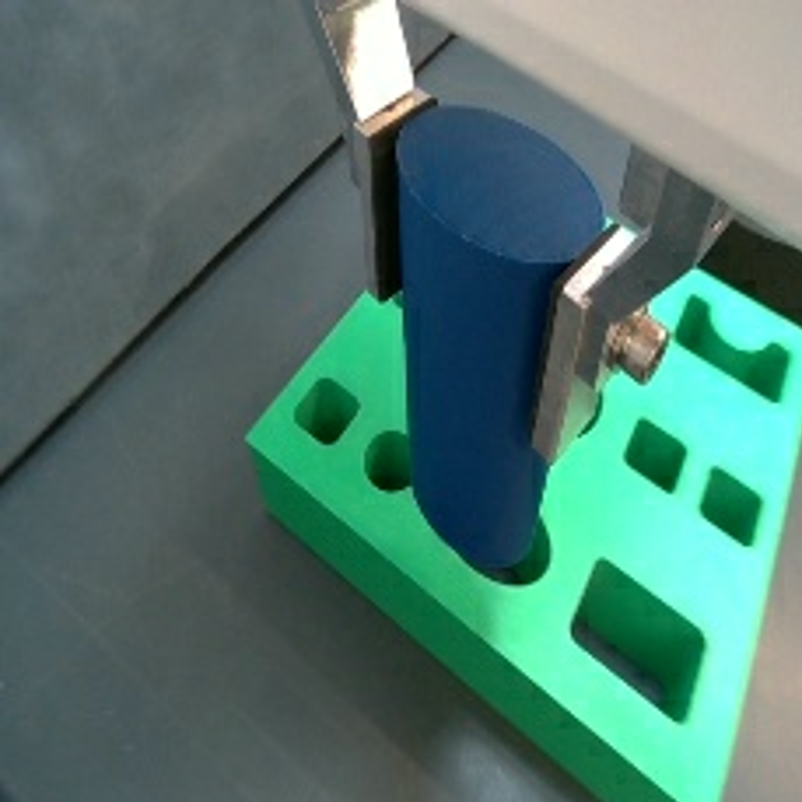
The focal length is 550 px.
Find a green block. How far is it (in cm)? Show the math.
Location: (625, 646)
Edge pixels: (448, 664), (756, 305)
Span in pixels = sqrt((756 - 448)^2 + (664 - 305)^2) = 473 px
Real span ≈ 24.3 cm
Depth = focal length * real span / span in pixels = 550 * 24.3 / 473 = 28.3 cm
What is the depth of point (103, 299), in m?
0.331
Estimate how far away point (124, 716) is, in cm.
25.0
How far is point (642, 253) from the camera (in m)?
0.105
